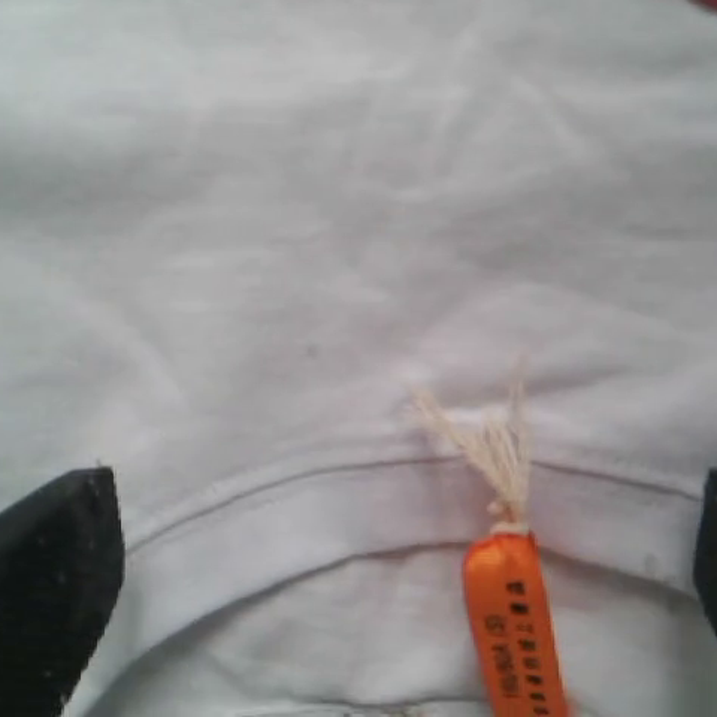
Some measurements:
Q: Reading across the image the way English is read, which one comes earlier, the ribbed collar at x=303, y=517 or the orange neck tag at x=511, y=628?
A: the ribbed collar
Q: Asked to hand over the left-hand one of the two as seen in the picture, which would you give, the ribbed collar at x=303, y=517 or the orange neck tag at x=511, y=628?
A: the ribbed collar
